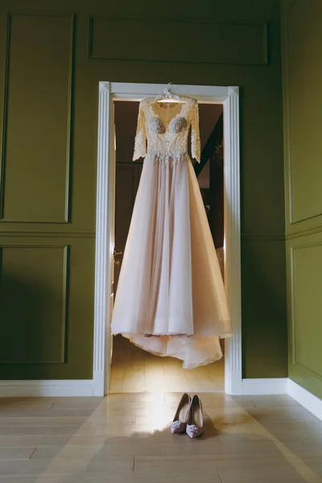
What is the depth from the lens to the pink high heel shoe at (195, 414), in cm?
181.3
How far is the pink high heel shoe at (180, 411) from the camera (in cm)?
186.2
